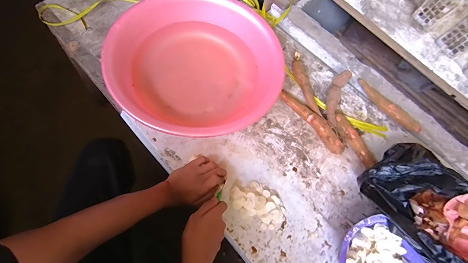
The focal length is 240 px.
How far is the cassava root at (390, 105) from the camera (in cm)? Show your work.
Edge pixels: (358, 83), (420, 131)
Physical size ≈ 22.2 cm
Size in pixels = sqrt((420 - 358)^2 + (131 - 83)^2) = 78 px
Distance = focal length * physical size / size in pixels = 240 * 22.2 / 78 = 68.3 cm
